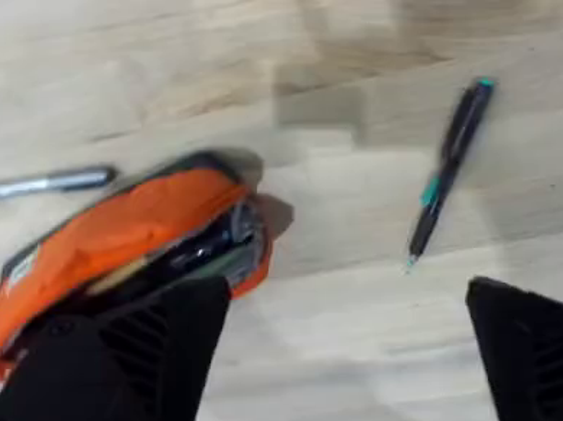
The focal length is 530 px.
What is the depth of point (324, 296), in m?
0.420
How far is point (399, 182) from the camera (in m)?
0.367
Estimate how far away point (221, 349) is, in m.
0.455
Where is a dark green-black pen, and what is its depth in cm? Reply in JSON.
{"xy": [449, 149], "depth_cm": 34.5}
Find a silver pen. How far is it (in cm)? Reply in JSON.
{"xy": [20, 186], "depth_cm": 38.2}
